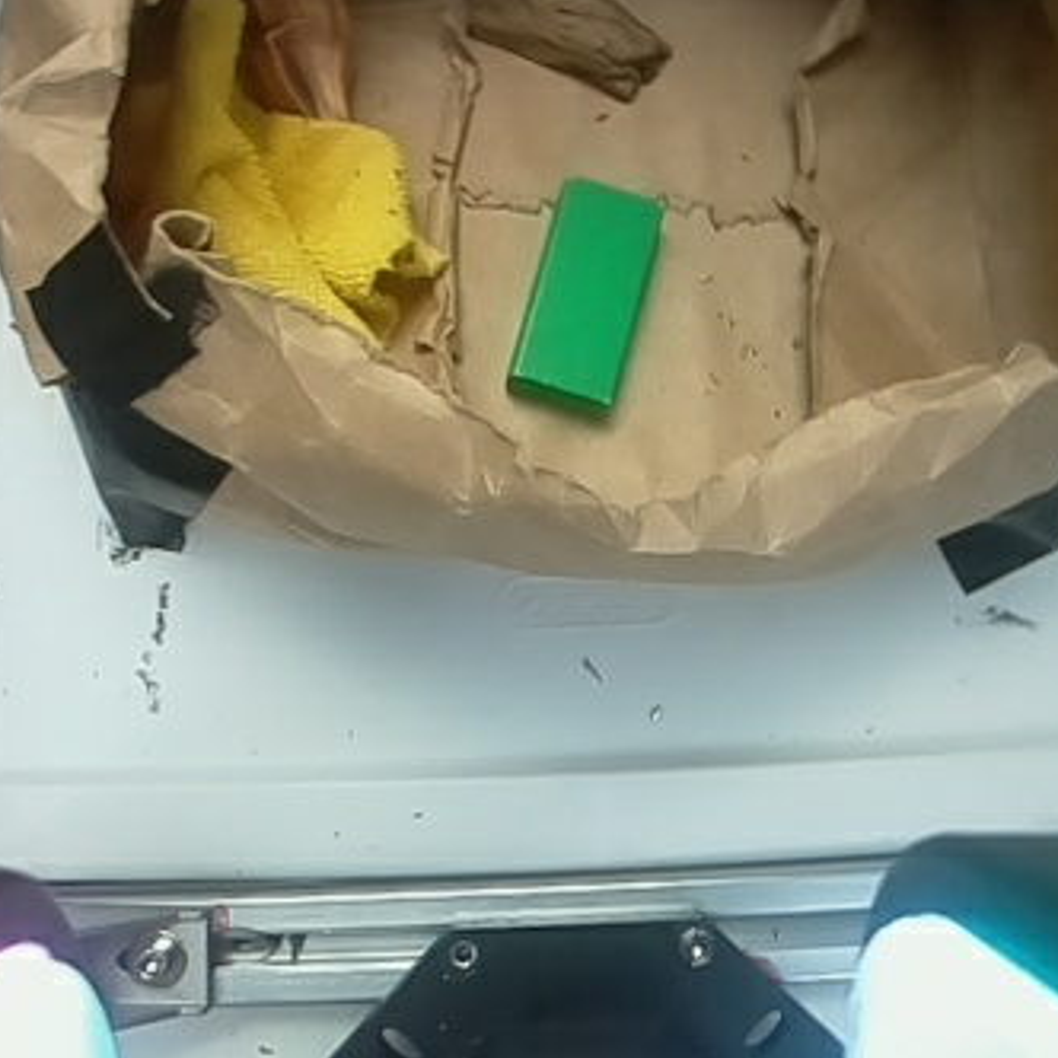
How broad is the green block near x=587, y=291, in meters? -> 0.031 meters
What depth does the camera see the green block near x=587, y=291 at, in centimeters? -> 28.7 centimeters
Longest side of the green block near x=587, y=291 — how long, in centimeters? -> 6.2 centimeters
